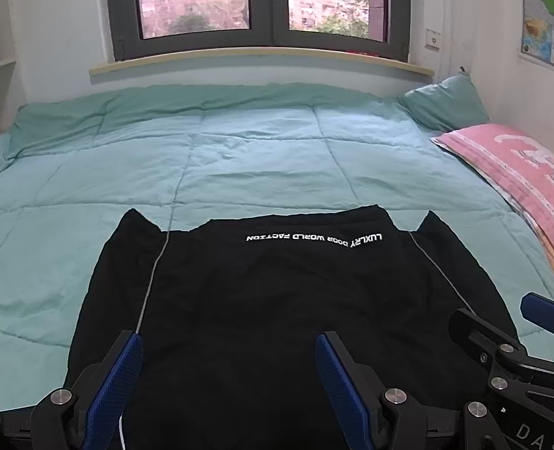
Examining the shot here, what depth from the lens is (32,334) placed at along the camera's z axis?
27.1 cm

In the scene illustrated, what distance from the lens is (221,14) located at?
90.5cm

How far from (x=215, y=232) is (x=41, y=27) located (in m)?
1.08

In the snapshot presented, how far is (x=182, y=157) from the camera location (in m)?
0.67

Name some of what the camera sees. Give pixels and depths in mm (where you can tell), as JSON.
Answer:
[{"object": "black garment", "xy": [277, 322], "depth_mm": 256}, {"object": "teal pillow", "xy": [448, 102], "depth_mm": 866}, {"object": "pink pillow", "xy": [541, 195]}, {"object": "teal quilt", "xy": [238, 156], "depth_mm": 690}]

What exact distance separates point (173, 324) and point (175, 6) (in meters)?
1.11

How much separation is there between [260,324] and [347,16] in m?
1.22

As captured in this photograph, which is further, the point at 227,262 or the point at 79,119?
the point at 79,119

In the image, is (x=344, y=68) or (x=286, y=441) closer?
(x=286, y=441)

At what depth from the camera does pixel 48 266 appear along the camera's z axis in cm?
36.7

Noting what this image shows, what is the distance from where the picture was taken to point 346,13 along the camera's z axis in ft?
3.20

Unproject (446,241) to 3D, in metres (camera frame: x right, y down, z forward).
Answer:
(0.247, 0.018, 0.387)

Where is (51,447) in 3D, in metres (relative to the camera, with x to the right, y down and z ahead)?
(-0.050, 0.051, 0.040)

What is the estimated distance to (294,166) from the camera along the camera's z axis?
0.67 m

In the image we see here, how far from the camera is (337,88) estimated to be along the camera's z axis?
1007mm

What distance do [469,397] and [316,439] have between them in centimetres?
16.6

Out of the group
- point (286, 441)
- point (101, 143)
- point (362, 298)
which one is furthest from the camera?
point (101, 143)

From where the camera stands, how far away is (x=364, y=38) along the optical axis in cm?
102.0
